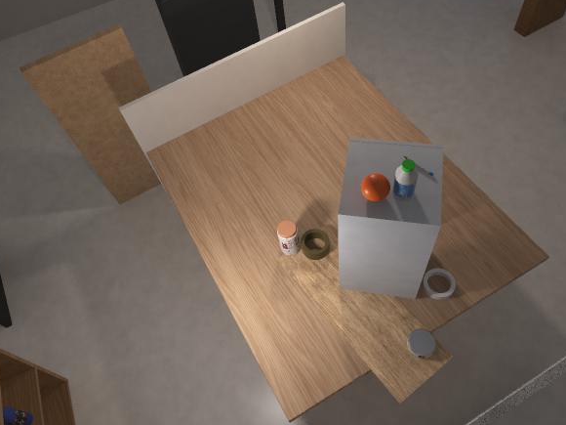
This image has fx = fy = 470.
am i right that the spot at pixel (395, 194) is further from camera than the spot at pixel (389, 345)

no

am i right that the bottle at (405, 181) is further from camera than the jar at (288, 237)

no

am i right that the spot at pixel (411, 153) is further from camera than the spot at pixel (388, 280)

no

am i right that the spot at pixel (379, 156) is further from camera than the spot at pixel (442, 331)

no

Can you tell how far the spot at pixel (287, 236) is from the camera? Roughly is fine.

5 feet

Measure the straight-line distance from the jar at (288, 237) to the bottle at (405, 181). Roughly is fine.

2 feet

